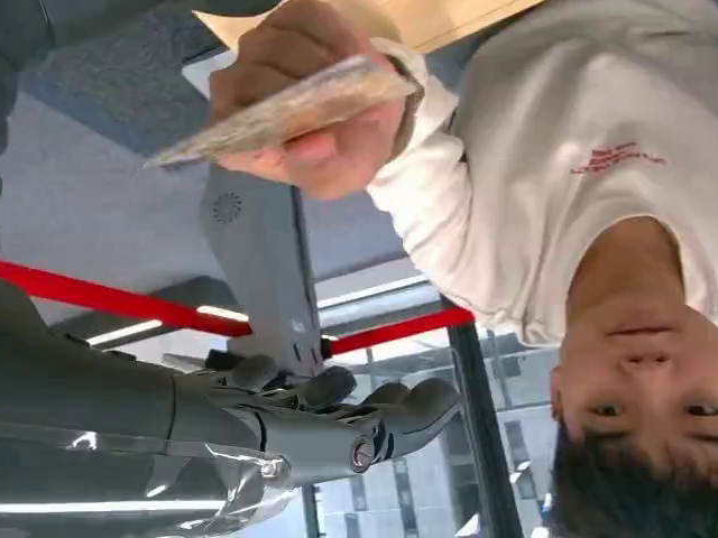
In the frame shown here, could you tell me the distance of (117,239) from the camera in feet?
8.179

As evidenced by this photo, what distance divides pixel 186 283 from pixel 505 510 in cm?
261.8

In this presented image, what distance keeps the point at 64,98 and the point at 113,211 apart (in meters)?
0.788

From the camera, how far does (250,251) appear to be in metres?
1.255

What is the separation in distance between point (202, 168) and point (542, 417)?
2705 millimetres

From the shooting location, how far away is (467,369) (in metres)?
3.507

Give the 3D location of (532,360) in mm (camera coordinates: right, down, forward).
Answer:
(1188, 634, 3424)

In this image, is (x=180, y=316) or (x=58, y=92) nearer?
(x=180, y=316)

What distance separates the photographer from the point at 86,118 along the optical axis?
5.278ft

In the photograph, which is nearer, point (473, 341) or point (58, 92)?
point (58, 92)

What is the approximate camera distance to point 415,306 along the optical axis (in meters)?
4.177

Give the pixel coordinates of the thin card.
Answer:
[288, 110]

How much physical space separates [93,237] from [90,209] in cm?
32.2

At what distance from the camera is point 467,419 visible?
3458 millimetres

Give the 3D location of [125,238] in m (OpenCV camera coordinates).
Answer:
(-1.242, -0.162, 2.489)

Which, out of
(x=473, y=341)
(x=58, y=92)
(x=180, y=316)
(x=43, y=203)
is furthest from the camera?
(x=473, y=341)

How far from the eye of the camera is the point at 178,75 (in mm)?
1523

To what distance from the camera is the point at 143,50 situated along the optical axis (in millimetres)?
1397
